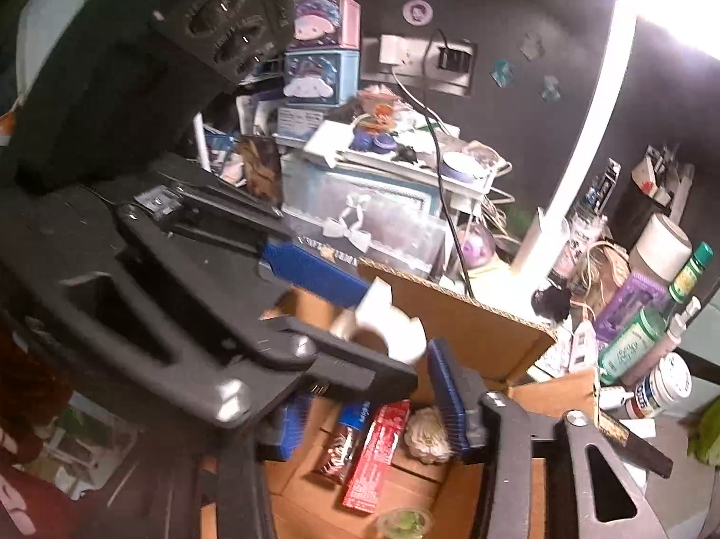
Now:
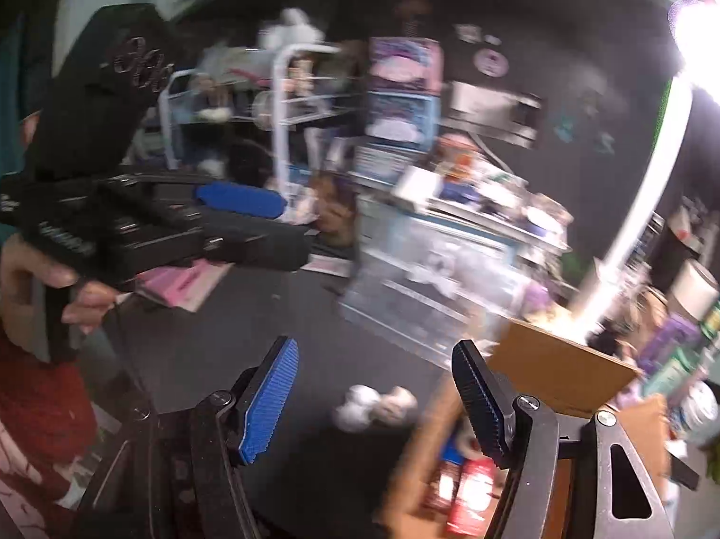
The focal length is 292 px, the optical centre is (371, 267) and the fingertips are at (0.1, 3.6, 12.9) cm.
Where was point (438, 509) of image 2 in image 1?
[333, 478]
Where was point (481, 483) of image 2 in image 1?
[382, 454]
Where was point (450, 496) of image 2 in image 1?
[344, 464]
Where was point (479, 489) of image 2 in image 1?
[379, 460]
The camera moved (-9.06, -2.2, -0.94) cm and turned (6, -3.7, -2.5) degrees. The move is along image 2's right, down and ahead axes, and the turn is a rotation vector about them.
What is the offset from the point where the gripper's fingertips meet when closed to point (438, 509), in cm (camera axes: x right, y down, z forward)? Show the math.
In image 1: (333, 478)
Lens distortion: too large to triangulate
Depth: about 19.6 cm
Right of the camera: about 6.2 cm
Down from the camera: about 22.5 cm
Offset = (right, down, depth) - fingertips = (6.2, 22.5, 19.6) - (0.1, 3.6, 12.9) = (6.1, 18.9, 6.7) cm
Between the fingers? no
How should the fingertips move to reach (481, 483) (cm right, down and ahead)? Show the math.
In image 1: (382, 454)
Lens distortion: too large to triangulate
Depth: about 21.2 cm
Right of the camera: about 10.8 cm
Down from the camera: about 21.2 cm
Offset = (right, down, depth) - fingertips = (10.8, 21.2, 21.2) - (0.1, 3.6, 12.9) = (10.7, 17.6, 8.3) cm
Between the fingers? no
